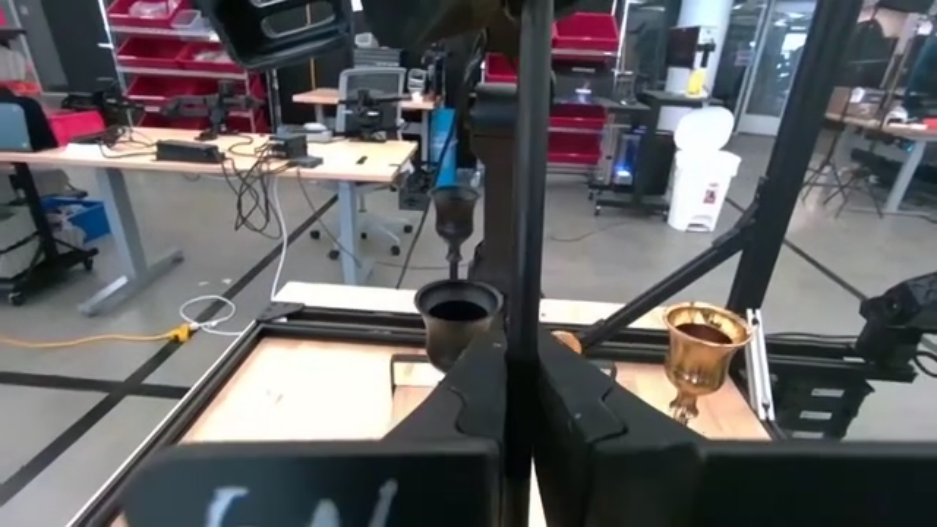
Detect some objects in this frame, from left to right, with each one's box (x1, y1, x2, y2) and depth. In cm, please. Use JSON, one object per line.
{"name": "blue bin", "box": [42, 198, 110, 243], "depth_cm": 296.8}
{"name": "red storage bin", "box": [47, 111, 105, 146], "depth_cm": 216.1}
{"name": "red storage bin", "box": [548, 132, 602, 165], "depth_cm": 486.5}
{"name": "red storage bin", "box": [549, 104, 606, 130], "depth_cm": 475.2}
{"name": "red storage bin", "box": [553, 13, 619, 53], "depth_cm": 456.5}
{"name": "gold goblet", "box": [663, 302, 753, 425], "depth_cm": 19.1}
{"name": "white trash bin", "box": [668, 107, 741, 231], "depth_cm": 386.8}

